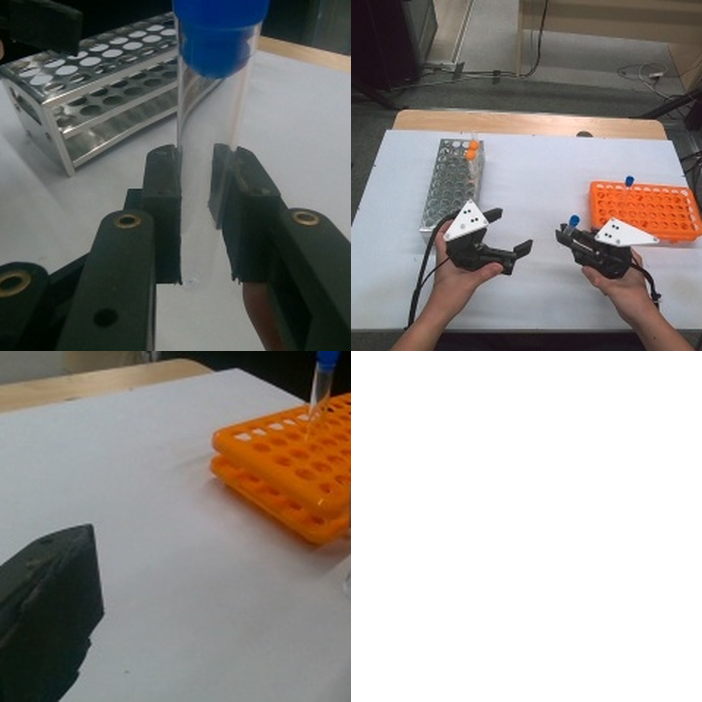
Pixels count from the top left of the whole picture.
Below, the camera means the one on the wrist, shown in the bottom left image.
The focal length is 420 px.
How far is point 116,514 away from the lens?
0.318 meters

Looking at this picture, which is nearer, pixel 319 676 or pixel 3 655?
pixel 3 655

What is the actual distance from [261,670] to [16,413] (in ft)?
1.095

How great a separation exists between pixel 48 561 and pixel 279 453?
0.267 metres

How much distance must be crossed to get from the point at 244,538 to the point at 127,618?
113mm

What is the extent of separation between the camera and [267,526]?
325mm

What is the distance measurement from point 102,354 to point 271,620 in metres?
1.884

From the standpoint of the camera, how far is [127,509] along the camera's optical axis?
1.067ft

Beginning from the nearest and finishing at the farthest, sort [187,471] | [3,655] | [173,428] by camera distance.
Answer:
[3,655]
[187,471]
[173,428]

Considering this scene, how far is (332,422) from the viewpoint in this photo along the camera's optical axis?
15.33 inches

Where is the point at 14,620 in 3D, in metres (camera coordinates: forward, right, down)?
(0.070, -0.025, 0.015)

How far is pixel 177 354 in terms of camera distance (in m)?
1.456

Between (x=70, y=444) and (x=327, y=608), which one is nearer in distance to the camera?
(x=327, y=608)

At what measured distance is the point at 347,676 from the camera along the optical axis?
0.225 meters

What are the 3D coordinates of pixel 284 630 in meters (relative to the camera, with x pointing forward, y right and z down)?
(0.248, 0.067, 0.064)

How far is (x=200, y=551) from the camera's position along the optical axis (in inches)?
11.65

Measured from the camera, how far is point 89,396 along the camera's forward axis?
0.518m

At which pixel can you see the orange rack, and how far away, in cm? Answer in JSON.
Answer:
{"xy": [304, 468], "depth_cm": 30.5}
